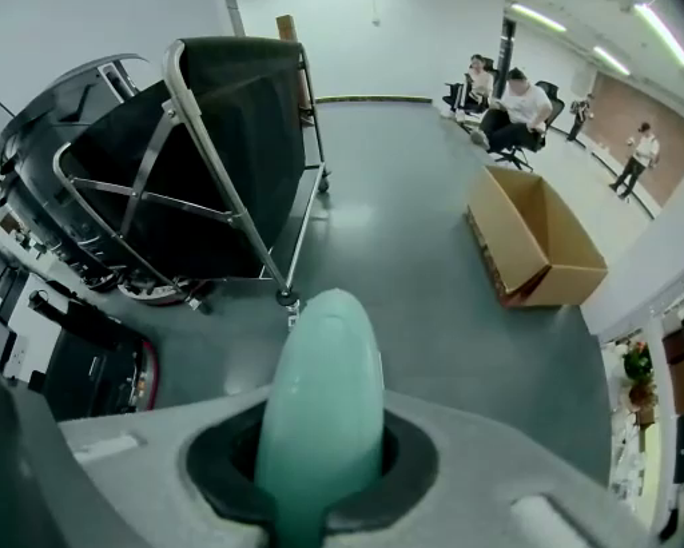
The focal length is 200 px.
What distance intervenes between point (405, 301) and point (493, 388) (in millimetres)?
454

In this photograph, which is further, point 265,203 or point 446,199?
point 446,199

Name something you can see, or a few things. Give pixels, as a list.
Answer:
- rounded green handle (318, 392)

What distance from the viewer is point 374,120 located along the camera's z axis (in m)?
2.04

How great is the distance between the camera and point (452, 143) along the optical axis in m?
1.66

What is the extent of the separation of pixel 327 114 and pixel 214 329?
9.281 feet

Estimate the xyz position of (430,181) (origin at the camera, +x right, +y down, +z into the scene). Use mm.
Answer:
(600, -618, 1251)

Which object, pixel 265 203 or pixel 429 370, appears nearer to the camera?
pixel 265 203

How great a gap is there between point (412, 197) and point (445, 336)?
818mm

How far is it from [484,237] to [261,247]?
92.3cm

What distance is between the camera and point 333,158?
1478mm

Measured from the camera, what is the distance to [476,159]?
1486 millimetres

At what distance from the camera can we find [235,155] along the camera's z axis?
0.35m

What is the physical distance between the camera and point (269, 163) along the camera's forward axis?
502 millimetres

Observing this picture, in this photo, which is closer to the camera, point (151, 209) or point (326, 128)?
point (151, 209)

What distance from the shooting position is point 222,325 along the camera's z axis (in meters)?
0.75

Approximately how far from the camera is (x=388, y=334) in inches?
27.53

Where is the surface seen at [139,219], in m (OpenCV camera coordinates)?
(-0.527, -0.150, 0.373)
